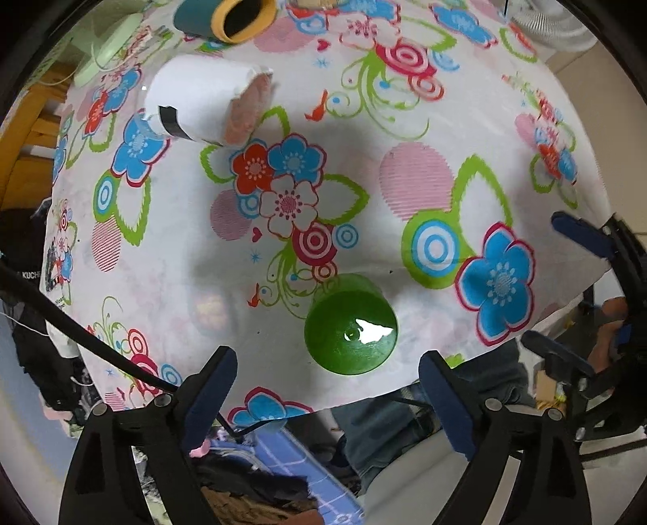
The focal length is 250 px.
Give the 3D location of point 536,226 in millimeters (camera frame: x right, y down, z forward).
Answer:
(181, -47, 153)

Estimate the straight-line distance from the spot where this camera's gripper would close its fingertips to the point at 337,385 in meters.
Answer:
0.067

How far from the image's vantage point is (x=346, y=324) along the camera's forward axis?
124 mm

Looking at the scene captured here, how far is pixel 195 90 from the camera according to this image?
95mm

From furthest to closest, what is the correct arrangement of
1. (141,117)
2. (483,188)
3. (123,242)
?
(123,242) → (483,188) → (141,117)

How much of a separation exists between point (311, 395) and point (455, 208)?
178 mm

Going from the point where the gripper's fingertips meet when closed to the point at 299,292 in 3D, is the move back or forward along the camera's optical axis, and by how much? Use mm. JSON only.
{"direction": "forward", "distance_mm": 41}

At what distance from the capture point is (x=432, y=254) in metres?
0.163

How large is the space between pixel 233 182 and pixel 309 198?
2.35 inches

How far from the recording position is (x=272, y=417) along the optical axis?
18.6 centimetres

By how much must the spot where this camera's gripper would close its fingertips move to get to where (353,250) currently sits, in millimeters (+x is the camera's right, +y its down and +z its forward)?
(18, -55, 35)

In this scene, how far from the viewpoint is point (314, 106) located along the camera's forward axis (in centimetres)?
15.3

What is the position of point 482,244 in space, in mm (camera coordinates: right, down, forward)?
(117, -27, 159)

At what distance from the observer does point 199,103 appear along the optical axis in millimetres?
99

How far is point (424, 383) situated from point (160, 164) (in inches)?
9.91

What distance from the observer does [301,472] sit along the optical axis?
0.579 meters

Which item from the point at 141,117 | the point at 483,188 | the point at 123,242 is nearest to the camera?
the point at 141,117

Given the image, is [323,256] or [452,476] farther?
[452,476]

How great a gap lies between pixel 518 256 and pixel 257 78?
22.8cm

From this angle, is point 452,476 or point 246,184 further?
point 452,476

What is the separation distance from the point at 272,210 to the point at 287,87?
4.14 inches

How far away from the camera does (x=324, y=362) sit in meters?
0.129

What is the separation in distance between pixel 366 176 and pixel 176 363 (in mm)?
220

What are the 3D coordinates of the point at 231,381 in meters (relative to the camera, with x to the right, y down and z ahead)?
(-0.045, 0.048, 0.105)

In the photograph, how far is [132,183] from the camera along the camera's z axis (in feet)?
0.551

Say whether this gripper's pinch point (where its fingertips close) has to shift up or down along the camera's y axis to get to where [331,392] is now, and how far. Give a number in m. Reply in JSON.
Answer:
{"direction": "down", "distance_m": 0.052}
